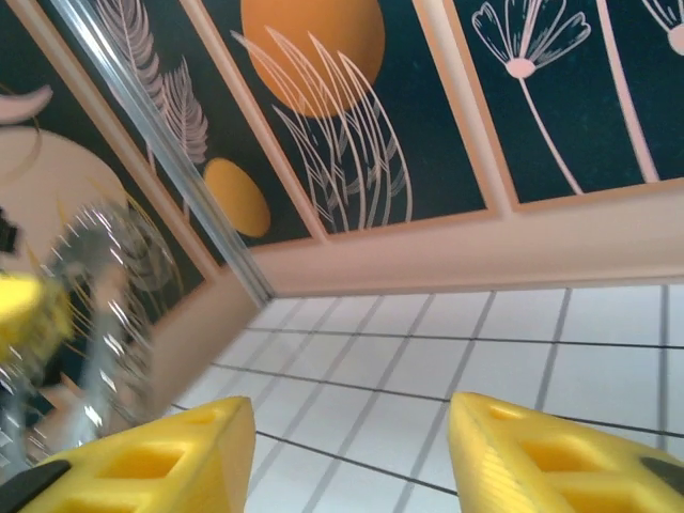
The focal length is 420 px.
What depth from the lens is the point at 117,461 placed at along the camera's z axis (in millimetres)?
67

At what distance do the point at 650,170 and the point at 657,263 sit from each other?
4.78 inches

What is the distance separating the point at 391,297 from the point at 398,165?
229mm

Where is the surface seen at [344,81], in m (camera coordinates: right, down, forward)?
(0.004, -0.249, 0.584)

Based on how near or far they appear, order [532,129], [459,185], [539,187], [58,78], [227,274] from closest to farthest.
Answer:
[532,129], [539,187], [459,185], [58,78], [227,274]

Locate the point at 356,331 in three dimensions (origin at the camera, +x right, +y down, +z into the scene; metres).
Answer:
(0.024, 0.115, 0.688)

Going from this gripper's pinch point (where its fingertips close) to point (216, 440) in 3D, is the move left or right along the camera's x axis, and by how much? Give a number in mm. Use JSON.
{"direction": "left", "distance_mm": 23}

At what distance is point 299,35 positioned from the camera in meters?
0.577

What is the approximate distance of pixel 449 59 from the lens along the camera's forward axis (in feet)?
1.624

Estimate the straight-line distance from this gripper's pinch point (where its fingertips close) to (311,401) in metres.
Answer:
0.529

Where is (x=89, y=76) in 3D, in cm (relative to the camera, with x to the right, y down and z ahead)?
(-47.3, -34.5, 78.2)

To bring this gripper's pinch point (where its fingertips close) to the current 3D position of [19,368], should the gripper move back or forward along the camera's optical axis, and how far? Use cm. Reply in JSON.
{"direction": "forward", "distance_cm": 13.2}

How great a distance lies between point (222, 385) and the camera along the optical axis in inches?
29.01

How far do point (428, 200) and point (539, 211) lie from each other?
0.506 ft

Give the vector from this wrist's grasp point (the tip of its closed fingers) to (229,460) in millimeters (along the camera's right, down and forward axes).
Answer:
(-23, 2, -16)

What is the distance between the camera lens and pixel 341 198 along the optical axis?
718mm

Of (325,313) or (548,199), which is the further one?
(325,313)

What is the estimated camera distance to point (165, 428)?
75 millimetres

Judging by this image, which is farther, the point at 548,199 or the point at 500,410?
the point at 548,199

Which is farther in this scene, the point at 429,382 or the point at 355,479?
the point at 429,382

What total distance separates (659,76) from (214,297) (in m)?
0.830

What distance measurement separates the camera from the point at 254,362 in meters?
0.753

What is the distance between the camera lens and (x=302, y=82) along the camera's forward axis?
621mm

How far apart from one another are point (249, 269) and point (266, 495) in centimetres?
56.5

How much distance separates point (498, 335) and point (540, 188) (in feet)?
0.630

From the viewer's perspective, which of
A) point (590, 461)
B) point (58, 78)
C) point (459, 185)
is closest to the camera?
point (590, 461)

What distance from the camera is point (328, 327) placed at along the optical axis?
29.10 inches
